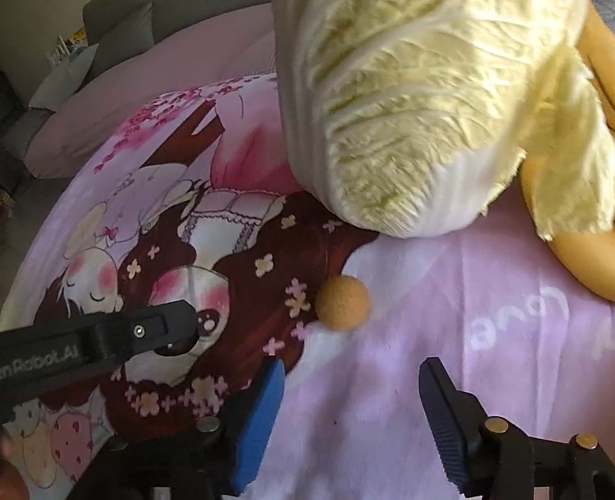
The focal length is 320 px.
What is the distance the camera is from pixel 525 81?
0.202ft

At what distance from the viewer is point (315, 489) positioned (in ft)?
0.367

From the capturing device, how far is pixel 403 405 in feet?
0.395

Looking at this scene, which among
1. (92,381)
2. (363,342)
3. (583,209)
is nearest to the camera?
(583,209)

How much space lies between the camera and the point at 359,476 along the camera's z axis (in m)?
0.110

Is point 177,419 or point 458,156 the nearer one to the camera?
point 458,156

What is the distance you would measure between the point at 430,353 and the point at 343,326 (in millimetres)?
41

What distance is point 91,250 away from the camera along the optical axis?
9.40 inches

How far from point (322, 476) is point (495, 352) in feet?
0.311

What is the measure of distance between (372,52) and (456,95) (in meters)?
0.024

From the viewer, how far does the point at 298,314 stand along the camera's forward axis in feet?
0.529

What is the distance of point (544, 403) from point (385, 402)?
73 mm

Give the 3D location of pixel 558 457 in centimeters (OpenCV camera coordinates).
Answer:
(6.2, 5.2, 4.9)

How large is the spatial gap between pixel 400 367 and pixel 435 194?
0.250 feet

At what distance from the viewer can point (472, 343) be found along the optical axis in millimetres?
123

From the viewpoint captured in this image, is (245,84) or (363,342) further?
(245,84)

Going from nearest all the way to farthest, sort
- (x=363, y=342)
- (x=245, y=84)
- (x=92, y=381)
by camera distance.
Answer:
(x=363, y=342) < (x=92, y=381) < (x=245, y=84)

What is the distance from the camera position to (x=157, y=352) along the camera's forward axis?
6.87 inches

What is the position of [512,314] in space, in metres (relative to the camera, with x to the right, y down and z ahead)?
(0.093, 0.028, 0.122)

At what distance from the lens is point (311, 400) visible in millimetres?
135

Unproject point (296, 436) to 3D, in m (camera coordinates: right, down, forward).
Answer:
(-0.007, 0.084, 0.128)

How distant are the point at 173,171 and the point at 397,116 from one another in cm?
23.4

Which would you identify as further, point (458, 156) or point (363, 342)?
point (363, 342)
